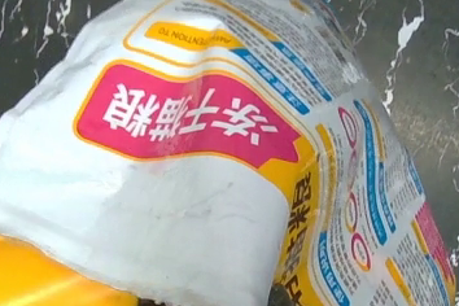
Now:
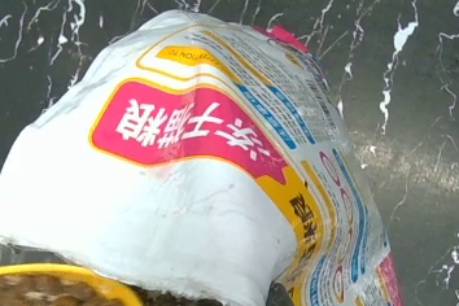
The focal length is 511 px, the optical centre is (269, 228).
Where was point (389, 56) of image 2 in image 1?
[393, 53]
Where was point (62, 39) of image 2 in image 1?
[48, 30]
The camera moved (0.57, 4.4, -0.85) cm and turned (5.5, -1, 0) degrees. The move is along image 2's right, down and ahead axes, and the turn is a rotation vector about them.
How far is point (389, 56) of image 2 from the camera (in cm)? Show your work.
Match in image 1: (393, 53)
Lens distortion: small
Without the rotation = (393, 53) rotated by (-5.5, 1, 0) degrees = (399, 106)
Parallax in y = 106 − 56 = 50 px
Pixels from centre = 106 − 228 = -122 px
Depth = (focal length × move down − pixels from centre × move ahead) / parallax = (511 × 4.4 − (-122) × (-0.85)) / 50 = (2248.4 − 103.7) / 50 = 2144.7 / 50 = 42.9 cm
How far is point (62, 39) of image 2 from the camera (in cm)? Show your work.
Match in image 1: (48, 30)
Lens distortion: small
Without the rotation = (48, 30) rotated by (-5.5, 1, 0) degrees = (65, 86)
Parallax in y = 86 − 39 = 47 px
Pixels from centre = 86 − 228 = -142 px
Depth = (focal length × move down − pixels from centre × move ahead) / parallax = (511 × 4.4 − (-142) × (-0.85)) / 47 = (2248.4 − 120.7) / 47 = 2127.7 / 47 = 45.3 cm
